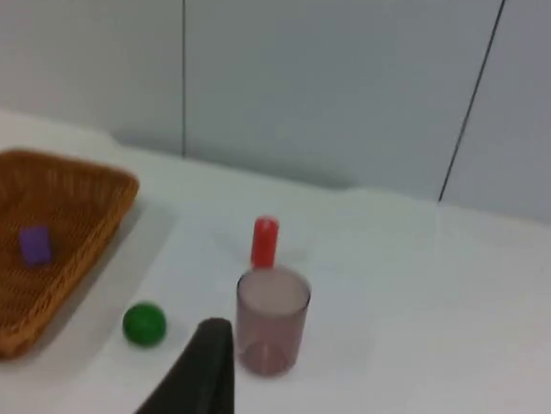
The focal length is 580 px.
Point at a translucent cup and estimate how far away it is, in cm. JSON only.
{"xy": [274, 295], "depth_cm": 57.1}
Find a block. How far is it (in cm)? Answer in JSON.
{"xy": [35, 246], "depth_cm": 66.0}
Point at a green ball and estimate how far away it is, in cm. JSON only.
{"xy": [144, 325], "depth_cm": 57.0}
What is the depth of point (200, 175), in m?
0.87
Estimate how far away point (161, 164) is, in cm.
88.6
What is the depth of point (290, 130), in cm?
86.1
